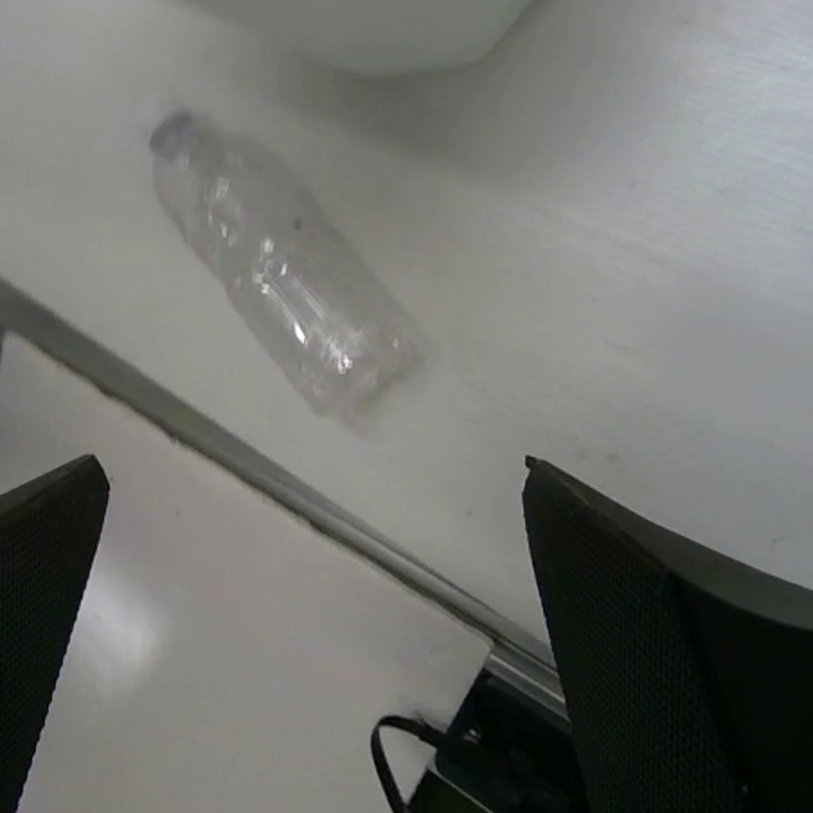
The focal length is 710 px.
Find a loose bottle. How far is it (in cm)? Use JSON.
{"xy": [277, 283], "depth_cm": 36.4}
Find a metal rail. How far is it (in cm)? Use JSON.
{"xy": [214, 436], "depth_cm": 45.5}
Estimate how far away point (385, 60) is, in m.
0.338
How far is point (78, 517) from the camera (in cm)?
13.5
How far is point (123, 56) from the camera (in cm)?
45.2
